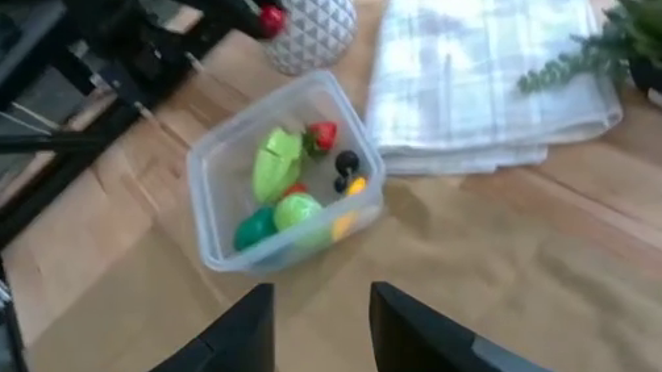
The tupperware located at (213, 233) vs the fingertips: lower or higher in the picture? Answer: higher
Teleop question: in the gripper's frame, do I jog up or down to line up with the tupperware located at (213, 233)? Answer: down
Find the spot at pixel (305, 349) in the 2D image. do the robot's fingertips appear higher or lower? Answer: higher
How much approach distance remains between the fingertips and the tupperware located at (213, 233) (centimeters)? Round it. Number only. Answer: 27
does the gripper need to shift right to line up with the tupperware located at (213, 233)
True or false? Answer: false
